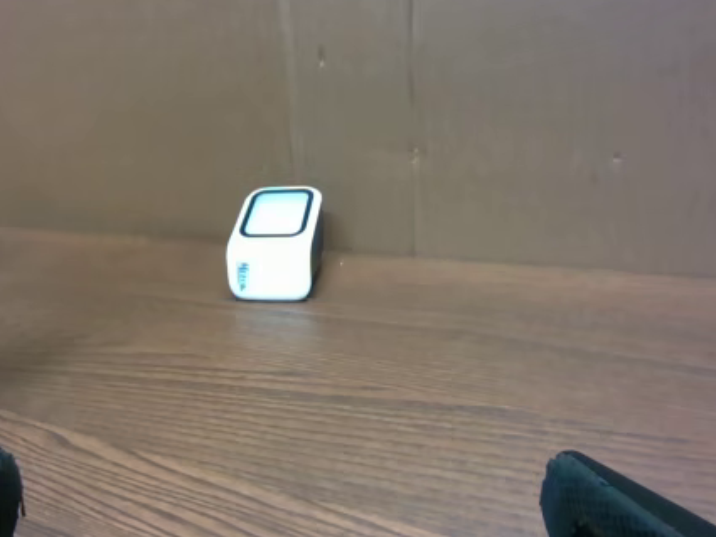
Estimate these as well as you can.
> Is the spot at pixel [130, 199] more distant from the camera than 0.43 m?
Yes
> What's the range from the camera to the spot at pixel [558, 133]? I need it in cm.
55.7
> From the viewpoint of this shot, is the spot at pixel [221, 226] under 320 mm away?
No
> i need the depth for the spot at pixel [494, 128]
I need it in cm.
57.3
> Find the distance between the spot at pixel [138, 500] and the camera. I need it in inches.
12.7
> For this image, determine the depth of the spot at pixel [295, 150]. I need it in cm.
65.5
